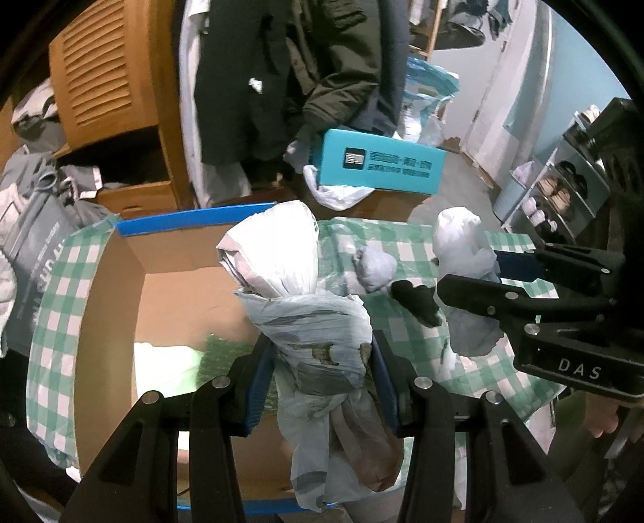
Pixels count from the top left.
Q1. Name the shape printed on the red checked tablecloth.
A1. The checked cloth is green and white, not red

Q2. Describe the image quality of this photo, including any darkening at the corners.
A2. The photo is fairly sharp and adequately lit, with a wide-angle view and dark, rounded corners.

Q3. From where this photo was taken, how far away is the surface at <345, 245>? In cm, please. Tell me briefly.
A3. Looks like 37.4 centimeters.

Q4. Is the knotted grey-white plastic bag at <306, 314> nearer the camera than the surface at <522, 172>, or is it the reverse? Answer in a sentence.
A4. The knotted grey-white plastic bag at <306, 314> is closer to the camera.

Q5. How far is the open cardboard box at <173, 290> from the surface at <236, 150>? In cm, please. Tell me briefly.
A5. About 36.6 centimeters apart.

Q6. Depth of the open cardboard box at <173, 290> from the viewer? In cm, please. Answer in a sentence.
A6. That's 31.5 centimeters.

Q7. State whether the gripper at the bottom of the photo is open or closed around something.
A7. Partly open, around a plastic bag

